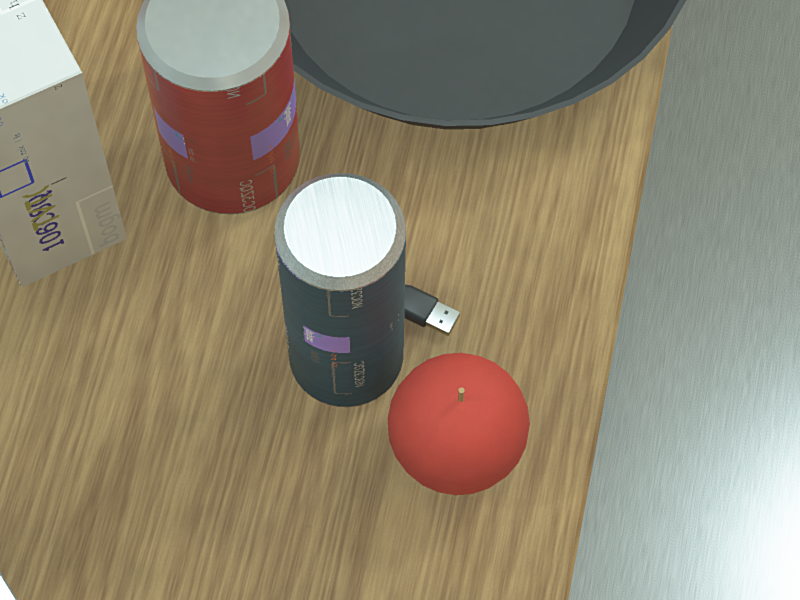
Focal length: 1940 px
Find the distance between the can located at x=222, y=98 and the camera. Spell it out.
Thirty-three inches.
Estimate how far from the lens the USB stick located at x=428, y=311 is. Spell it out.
Thirty-five inches.
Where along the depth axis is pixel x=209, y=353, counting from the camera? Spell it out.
Thirty-five inches.
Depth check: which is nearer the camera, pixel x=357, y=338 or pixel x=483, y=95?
Pixel x=357, y=338.
